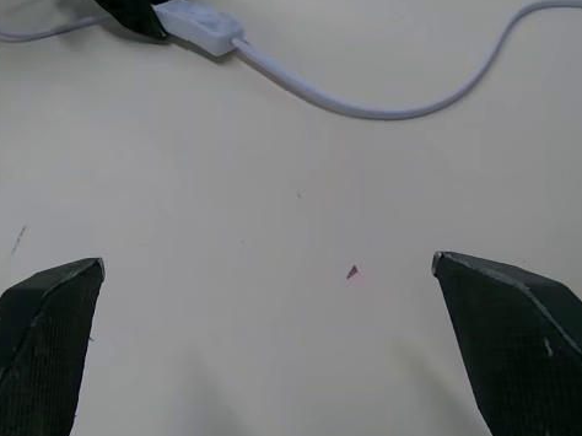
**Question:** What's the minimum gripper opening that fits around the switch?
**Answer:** 2.6 centimeters

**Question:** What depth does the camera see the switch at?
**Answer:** 29.1 centimeters

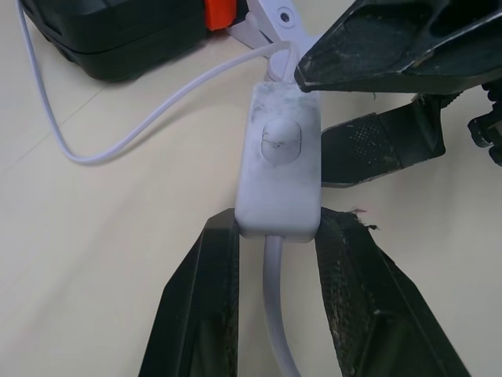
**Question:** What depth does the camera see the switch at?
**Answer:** 9.3 centimeters

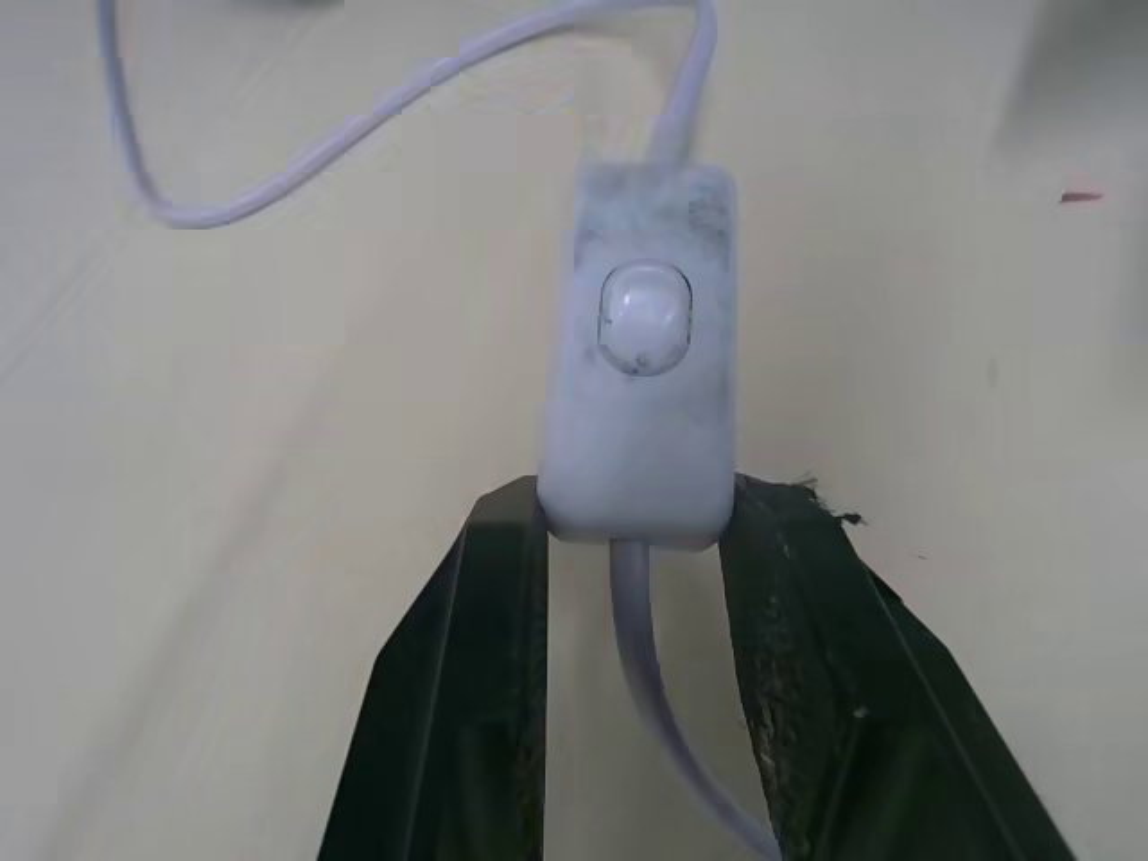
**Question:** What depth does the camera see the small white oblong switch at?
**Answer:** 8.5 centimeters

